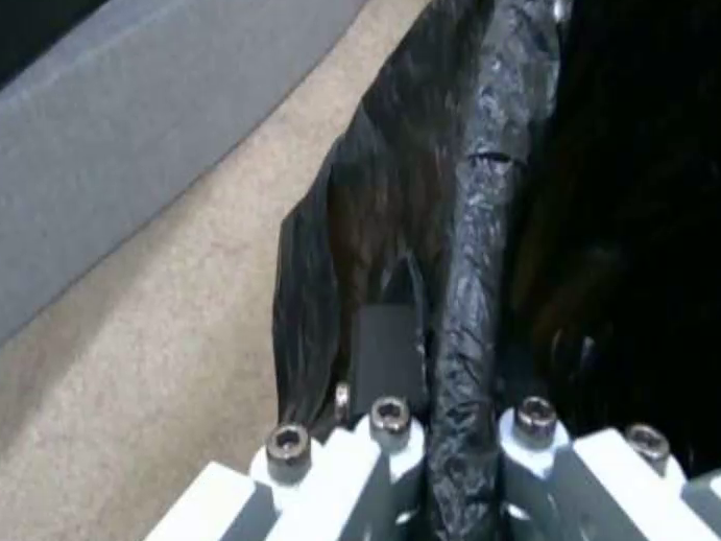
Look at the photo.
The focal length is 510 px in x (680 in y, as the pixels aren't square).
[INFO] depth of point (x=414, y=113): 136 millimeters
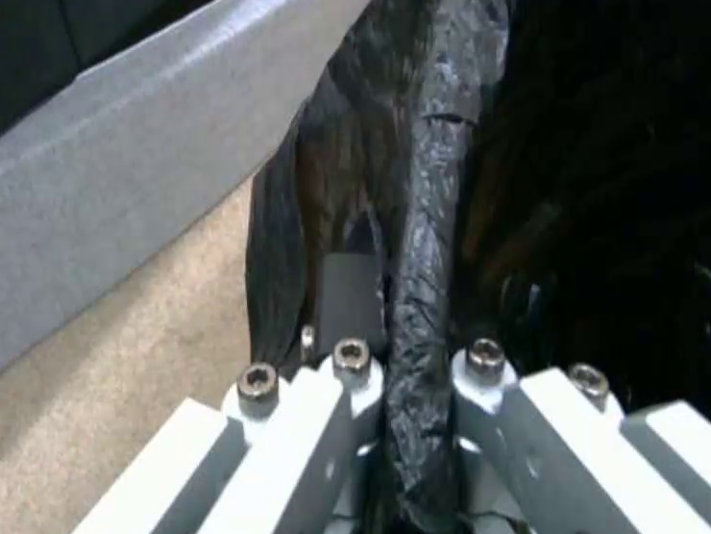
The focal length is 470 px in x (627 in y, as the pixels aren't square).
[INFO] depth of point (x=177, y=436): 76 millimeters
